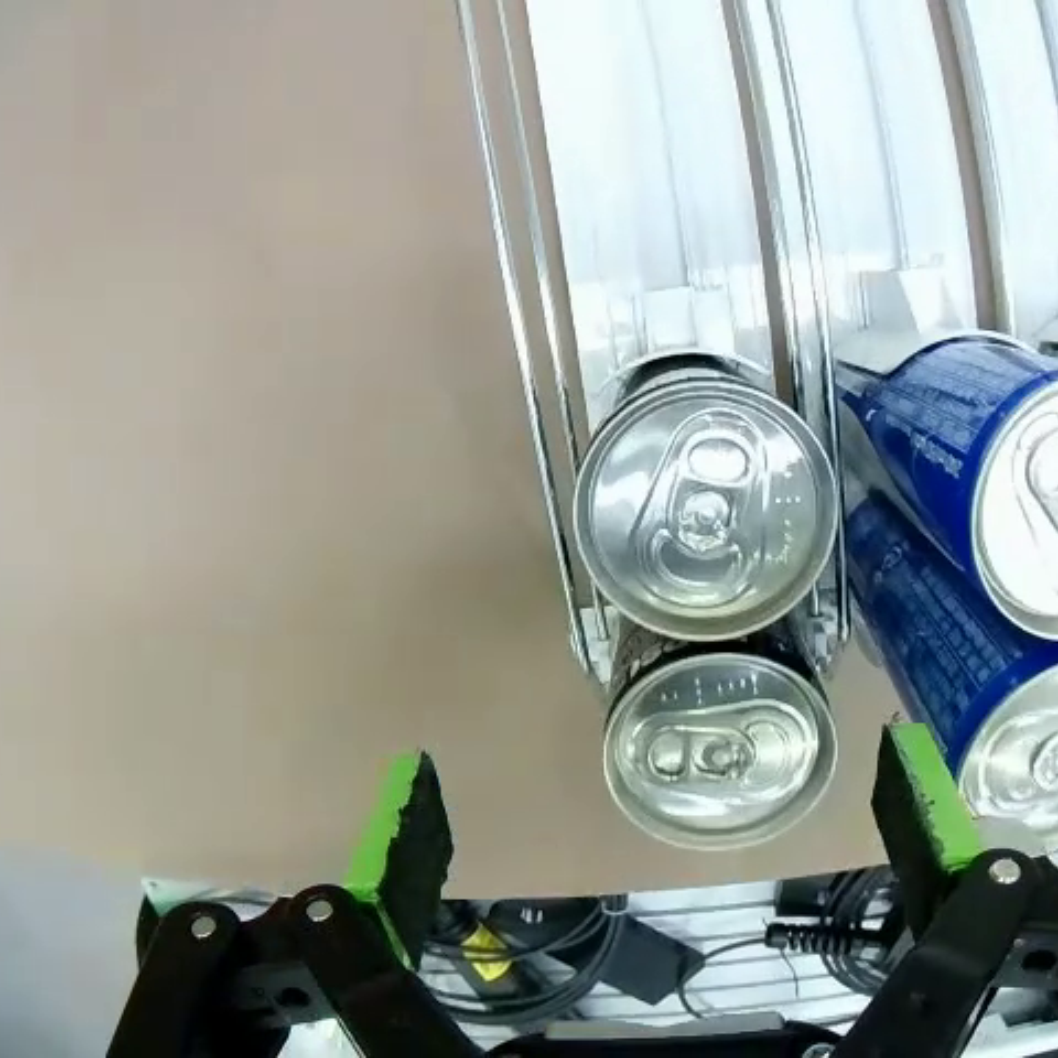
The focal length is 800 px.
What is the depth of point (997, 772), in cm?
15.1
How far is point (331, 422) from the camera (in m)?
0.284
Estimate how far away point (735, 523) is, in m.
0.155
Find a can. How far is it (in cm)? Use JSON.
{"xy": [704, 486], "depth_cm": 15.4}
